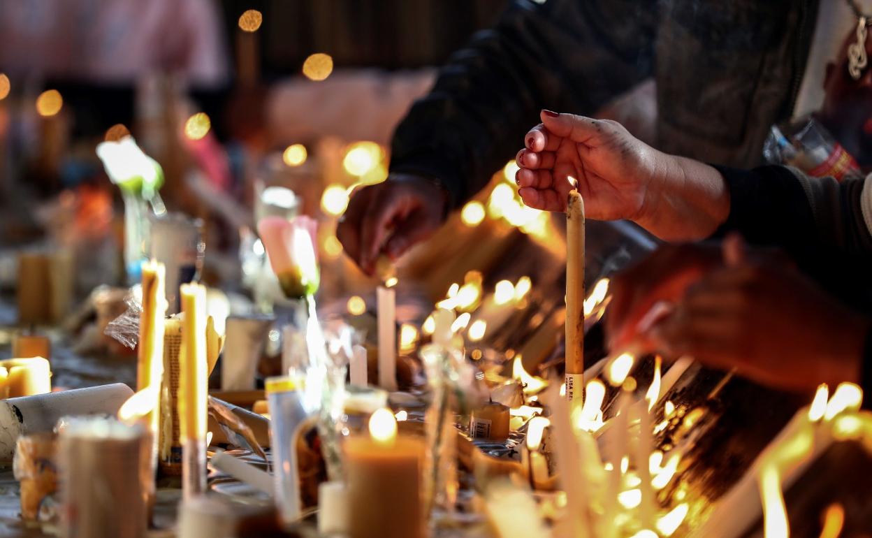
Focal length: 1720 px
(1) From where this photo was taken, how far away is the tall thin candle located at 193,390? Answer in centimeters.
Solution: 105.8
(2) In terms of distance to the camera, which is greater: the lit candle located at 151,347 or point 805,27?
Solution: point 805,27
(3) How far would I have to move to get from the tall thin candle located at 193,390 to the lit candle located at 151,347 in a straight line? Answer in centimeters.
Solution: 6.7
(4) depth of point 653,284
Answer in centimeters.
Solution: 98.8
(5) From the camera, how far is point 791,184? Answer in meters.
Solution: 1.317
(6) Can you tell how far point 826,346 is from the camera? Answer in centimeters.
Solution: 100.1
